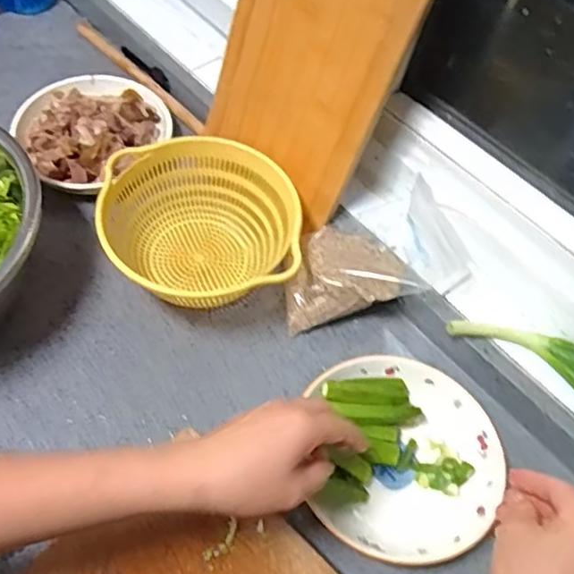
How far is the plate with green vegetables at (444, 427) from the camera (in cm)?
52.2
